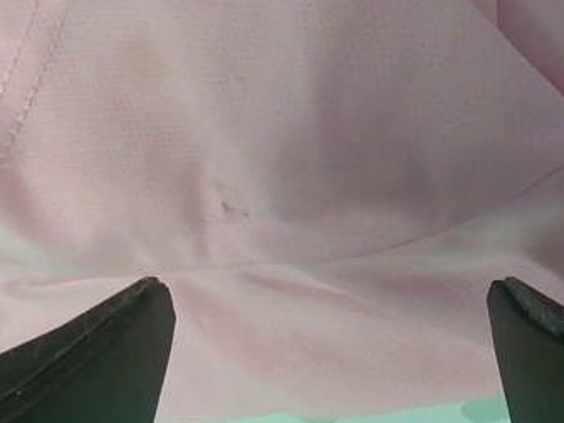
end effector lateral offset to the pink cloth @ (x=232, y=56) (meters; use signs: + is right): -0.02
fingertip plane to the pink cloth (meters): 0.04
